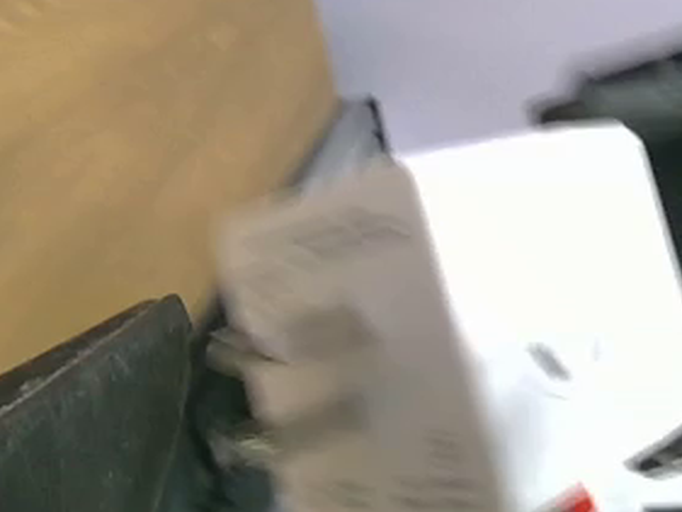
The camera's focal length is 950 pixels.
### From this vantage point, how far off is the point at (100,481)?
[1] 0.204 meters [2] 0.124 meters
2

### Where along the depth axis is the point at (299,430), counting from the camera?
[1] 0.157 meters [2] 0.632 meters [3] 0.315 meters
1

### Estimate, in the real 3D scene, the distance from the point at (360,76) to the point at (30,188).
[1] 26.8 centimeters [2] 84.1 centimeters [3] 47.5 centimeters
3

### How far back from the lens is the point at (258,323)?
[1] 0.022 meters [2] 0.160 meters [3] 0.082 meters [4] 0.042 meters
2

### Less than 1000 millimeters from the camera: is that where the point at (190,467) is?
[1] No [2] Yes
2

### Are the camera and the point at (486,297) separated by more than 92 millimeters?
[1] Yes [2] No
1

